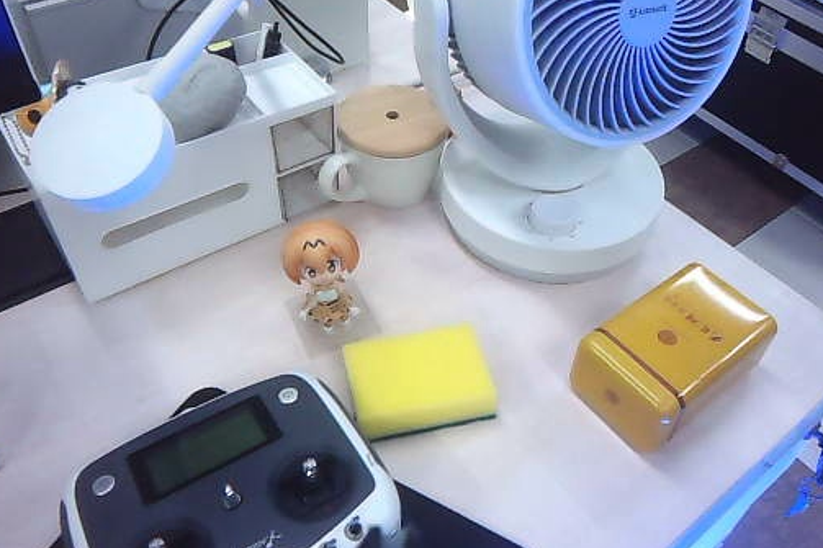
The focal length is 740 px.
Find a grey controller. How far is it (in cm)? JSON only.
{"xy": [229, 512], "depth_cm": 42.9}
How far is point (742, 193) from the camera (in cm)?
198.8
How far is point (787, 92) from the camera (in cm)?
181.2
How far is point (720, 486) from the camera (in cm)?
52.6
